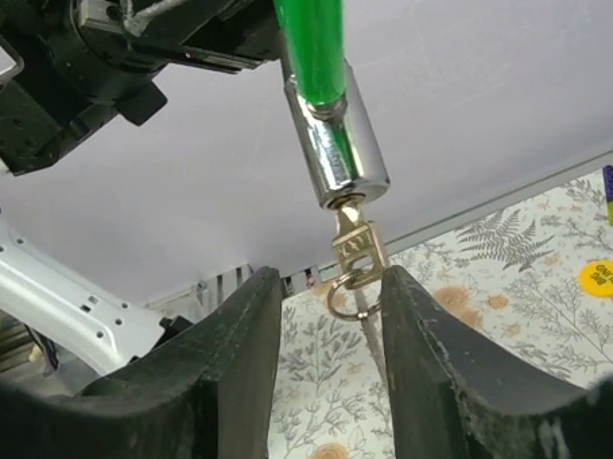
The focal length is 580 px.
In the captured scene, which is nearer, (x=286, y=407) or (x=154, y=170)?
(x=286, y=407)

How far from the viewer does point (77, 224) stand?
79.2 cm

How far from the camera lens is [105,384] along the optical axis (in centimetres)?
7.8

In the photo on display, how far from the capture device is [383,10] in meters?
0.698

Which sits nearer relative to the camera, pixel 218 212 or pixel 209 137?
pixel 209 137

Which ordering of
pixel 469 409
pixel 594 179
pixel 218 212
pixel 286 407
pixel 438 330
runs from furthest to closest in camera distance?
1. pixel 218 212
2. pixel 594 179
3. pixel 286 407
4. pixel 438 330
5. pixel 469 409

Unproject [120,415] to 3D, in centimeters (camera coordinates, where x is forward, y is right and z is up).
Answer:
(4.4, -1.4, -1.4)

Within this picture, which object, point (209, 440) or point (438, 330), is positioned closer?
point (209, 440)

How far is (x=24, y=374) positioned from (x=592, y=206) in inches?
31.00

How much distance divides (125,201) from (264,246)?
201 mm

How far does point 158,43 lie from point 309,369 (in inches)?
18.90

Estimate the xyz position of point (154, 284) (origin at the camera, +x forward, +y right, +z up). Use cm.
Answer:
(85.6, -21.9, -7.9)

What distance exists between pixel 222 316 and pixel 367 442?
0.468 meters

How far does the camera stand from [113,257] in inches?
32.48

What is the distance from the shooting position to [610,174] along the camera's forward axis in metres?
0.678

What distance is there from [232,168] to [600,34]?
20.59 inches

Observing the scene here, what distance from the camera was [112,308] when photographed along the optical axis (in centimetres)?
51.6

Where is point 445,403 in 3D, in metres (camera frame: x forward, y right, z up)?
(0.066, 0.016, -0.020)

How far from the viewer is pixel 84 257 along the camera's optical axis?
82.1 cm

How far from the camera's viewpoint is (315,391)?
0.609m

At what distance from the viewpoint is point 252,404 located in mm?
101

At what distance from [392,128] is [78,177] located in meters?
0.415

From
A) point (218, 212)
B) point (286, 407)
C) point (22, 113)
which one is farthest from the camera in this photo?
point (218, 212)
